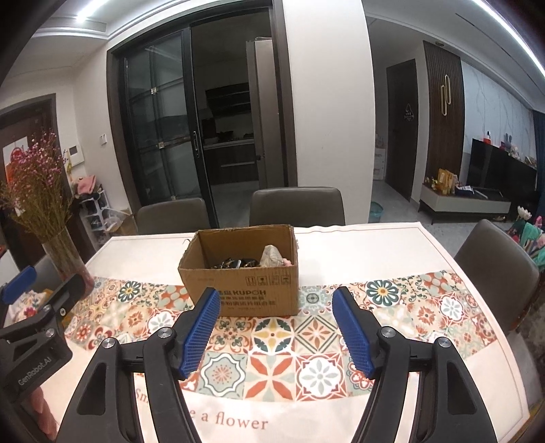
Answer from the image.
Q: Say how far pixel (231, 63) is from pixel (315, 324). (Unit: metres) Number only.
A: 3.761
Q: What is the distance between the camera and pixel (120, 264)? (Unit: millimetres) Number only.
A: 648
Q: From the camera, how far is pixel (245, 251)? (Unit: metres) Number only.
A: 0.519
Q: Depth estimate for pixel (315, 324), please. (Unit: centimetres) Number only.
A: 41.7
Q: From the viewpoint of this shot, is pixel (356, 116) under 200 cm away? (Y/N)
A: Y
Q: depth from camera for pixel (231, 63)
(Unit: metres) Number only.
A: 2.533
